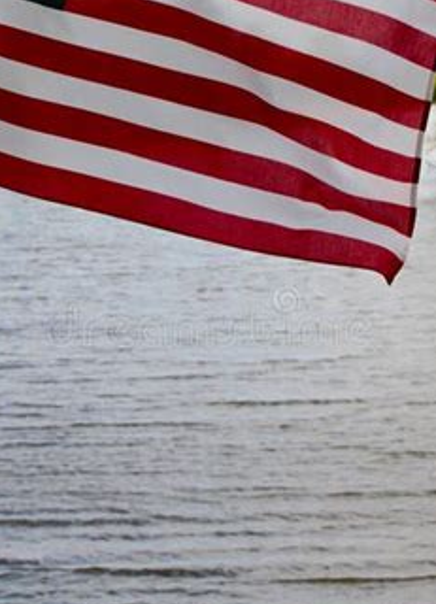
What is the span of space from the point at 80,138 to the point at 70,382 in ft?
53.3

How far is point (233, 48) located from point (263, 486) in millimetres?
10369

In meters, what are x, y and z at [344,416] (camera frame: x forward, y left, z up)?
(20.26, -1.49, -1.34)

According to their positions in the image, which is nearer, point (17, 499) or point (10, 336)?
point (17, 499)

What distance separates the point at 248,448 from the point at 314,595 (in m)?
5.54

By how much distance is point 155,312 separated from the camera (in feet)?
99.8

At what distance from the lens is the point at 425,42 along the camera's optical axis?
651 centimetres

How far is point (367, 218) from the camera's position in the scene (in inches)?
259

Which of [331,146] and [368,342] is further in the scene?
[368,342]

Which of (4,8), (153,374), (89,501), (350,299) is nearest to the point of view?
(4,8)

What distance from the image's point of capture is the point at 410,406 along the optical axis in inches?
828

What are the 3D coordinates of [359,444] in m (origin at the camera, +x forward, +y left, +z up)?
(18.61, -1.53, -1.54)

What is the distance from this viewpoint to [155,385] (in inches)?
871

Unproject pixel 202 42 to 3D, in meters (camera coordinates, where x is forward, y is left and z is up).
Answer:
(6.39, 0.06, 0.96)

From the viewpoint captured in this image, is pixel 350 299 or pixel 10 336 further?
pixel 350 299

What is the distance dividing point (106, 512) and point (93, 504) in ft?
0.92

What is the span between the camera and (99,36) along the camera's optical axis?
6.34 metres

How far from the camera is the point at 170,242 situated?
47.2 meters

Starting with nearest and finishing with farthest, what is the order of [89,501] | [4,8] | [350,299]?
1. [4,8]
2. [89,501]
3. [350,299]

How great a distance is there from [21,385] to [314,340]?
6061 mm

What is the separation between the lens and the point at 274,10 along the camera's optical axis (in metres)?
6.41

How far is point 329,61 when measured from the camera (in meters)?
6.47

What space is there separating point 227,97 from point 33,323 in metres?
22.3
